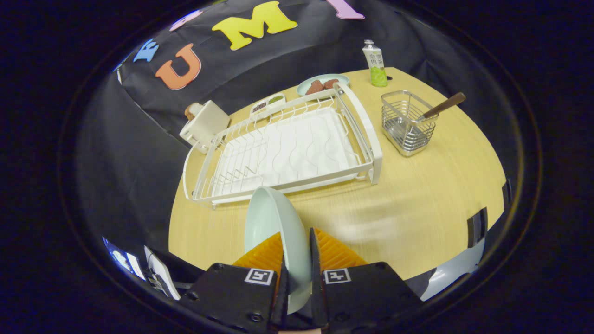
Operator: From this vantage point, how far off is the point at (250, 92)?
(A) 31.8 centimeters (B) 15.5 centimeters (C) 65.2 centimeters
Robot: (C) 65.2 centimeters
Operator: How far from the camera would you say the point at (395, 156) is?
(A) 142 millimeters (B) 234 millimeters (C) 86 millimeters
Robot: (B) 234 millimeters
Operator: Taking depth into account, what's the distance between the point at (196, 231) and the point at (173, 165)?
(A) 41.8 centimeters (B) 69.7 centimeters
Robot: (B) 69.7 centimeters
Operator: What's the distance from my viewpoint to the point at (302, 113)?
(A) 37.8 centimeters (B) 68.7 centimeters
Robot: (A) 37.8 centimeters
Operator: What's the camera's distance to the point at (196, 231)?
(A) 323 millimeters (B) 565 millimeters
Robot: (A) 323 millimeters
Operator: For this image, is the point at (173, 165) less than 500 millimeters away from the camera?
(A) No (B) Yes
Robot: (A) No
